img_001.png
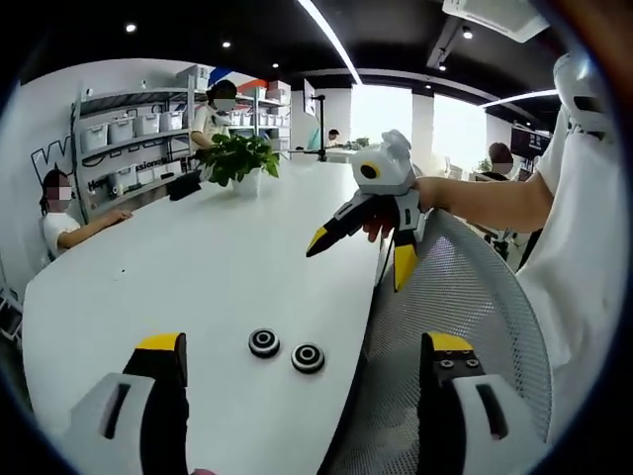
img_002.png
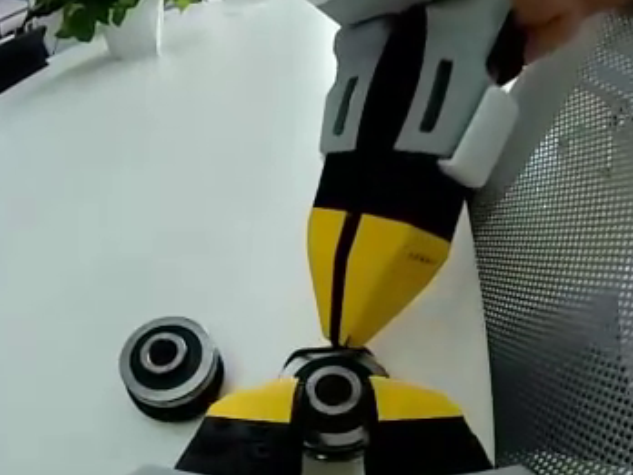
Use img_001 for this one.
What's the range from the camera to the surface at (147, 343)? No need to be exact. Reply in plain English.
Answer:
The surface at (147, 343) sits 7 centimeters from the camera.
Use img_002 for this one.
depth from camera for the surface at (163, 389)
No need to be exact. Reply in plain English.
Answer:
From the look of it, the surface at (163, 389) is 13 centimeters from the camera.
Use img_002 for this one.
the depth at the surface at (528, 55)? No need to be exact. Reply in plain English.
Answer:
The camera is separated from the surface at (528, 55) by 15 centimeters.
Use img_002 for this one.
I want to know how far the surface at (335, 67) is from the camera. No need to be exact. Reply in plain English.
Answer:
The surface at (335, 67) appears at a camera distance of 49 centimeters.
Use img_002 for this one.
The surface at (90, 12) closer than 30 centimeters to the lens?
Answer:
No
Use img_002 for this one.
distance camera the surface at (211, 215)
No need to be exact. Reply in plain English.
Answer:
The range from the camera to the surface at (211, 215) is 24 centimeters.
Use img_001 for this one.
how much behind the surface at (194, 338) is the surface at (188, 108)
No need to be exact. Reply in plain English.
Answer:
Subtracting the depth of the surface at (194, 338) from that of the surface at (188, 108) gives 156 centimeters.
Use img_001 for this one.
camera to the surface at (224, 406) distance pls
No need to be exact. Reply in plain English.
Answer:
The distance between the lens and the surface at (224, 406) is 18 centimeters.
